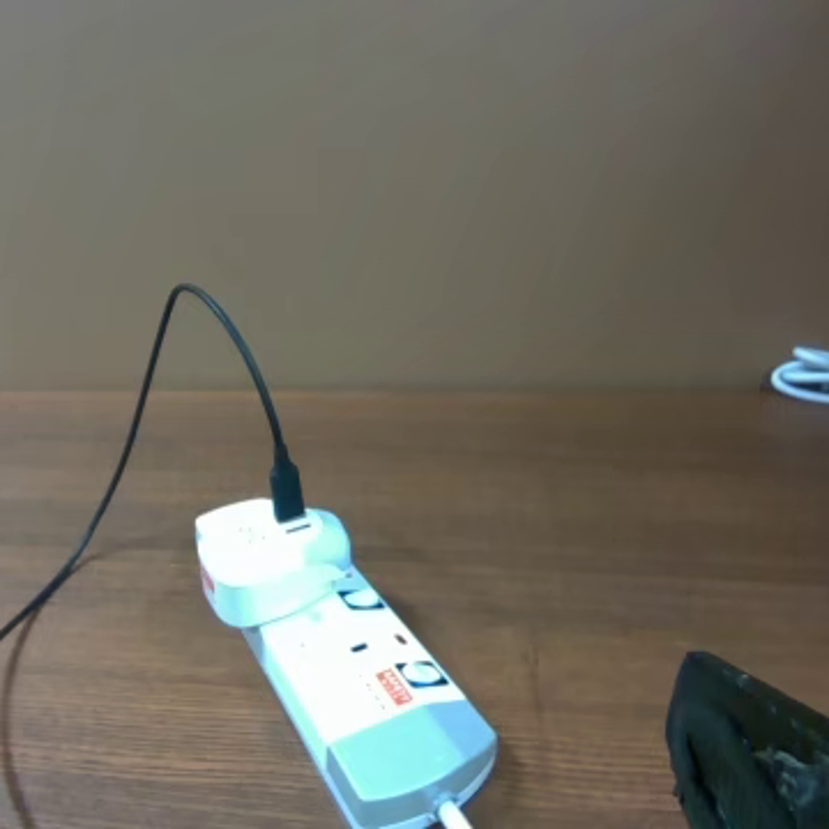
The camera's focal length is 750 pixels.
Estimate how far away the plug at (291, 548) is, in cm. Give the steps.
True span ≈ 7.0 cm
Opposite edges: (203, 578), (345, 531)
Span in pixels = √((345 − 203)² + (578 − 531)²) = 150 px
Depth = focal length × true span / span in pixels = 750 × 7.0 / 150 = 35.0 cm
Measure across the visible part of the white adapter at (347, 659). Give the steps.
True span ≈ 6.6 cm
Opposite edges: (282, 701), (403, 625)
Span in pixels = √((403 − 282)² + (701 − 625)²) = 143 px
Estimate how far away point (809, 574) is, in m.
0.397
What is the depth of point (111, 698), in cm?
34.0
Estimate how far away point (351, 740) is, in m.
0.283
